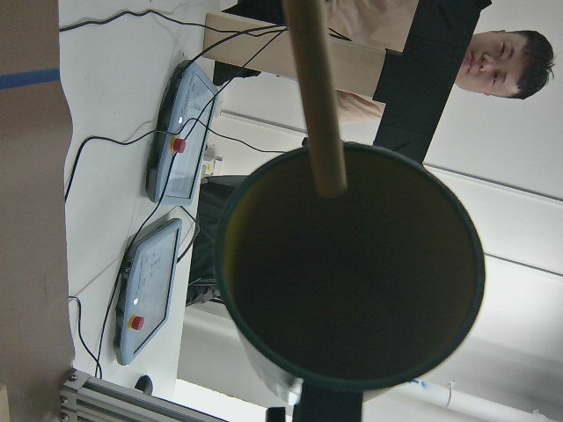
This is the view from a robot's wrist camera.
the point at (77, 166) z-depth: 59.3 centimetres
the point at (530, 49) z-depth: 110.9 centimetres
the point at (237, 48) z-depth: 89.8 centimetres
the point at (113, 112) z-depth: 64.2 centimetres
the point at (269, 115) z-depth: 234.3 centimetres
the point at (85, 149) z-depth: 60.1 centimetres
